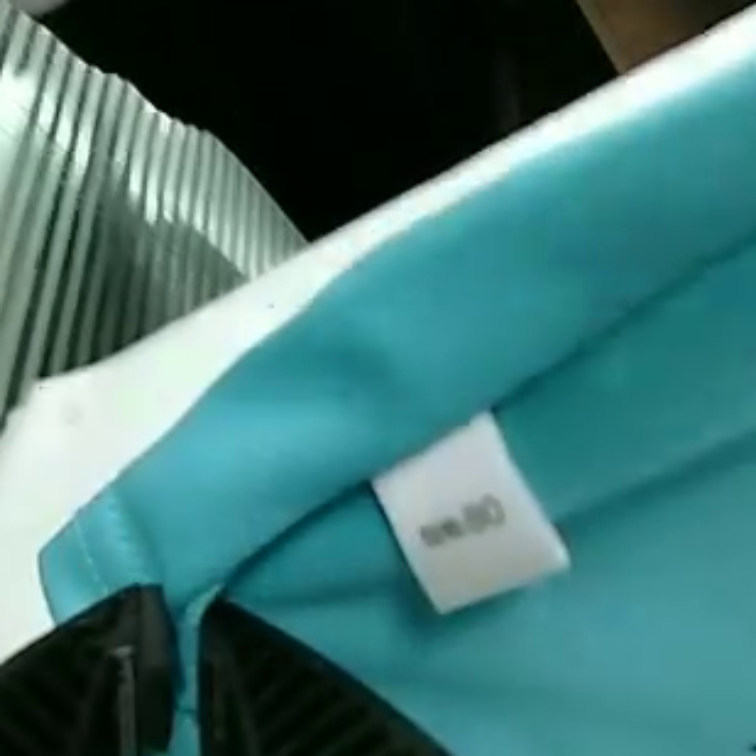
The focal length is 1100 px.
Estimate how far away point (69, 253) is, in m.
1.07
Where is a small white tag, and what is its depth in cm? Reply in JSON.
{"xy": [475, 537], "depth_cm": 13.4}
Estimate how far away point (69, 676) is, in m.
0.11
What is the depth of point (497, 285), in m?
0.13
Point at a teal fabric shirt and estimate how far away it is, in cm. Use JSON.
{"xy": [727, 316], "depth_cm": 12.6}
